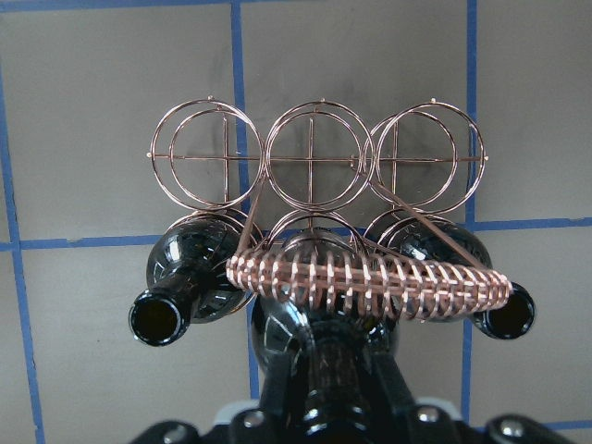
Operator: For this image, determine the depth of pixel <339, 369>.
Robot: 134 mm
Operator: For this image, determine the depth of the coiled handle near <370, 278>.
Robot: 129 mm
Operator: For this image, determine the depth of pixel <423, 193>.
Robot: 450 mm
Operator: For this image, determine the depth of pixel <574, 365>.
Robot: 482 mm
